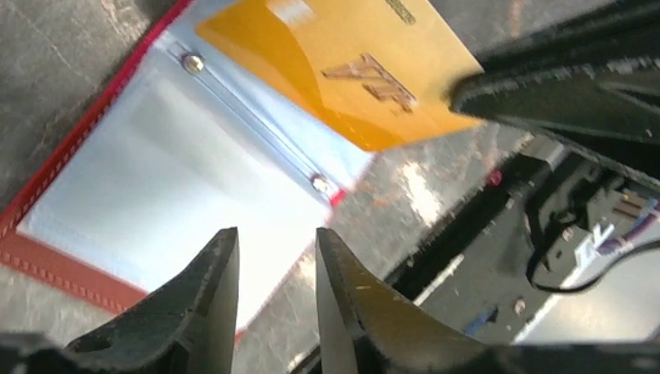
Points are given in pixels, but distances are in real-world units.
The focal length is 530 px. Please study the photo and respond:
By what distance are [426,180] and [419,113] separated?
9.5cm

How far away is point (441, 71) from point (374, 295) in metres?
0.07

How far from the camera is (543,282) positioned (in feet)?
1.17

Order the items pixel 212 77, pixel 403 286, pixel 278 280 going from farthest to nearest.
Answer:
pixel 403 286, pixel 278 280, pixel 212 77

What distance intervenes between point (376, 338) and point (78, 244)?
11.2 cm

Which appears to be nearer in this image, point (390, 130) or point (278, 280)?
point (390, 130)

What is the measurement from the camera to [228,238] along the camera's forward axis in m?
0.13

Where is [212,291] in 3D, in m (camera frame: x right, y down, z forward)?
(-0.022, 0.019, 0.096)

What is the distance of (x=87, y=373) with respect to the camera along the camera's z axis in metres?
0.04

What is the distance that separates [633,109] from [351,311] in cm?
10.3

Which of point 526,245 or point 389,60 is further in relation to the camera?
point 526,245

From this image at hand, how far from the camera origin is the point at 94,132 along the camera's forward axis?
14.2cm

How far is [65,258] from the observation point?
6.06 inches

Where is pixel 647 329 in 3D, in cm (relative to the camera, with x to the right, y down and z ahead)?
(31.8, 14.4, 56.1)

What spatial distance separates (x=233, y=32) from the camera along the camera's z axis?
148 millimetres

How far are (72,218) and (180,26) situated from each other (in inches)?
2.54

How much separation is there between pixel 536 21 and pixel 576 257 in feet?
0.60

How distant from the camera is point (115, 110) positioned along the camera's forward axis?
14.2 cm

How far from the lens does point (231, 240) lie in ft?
0.43

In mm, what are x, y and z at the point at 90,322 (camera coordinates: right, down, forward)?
(-81, 46, 172)

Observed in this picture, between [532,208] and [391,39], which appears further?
[532,208]

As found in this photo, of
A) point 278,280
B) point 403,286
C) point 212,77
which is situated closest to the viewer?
point 212,77

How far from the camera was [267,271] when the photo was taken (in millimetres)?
202
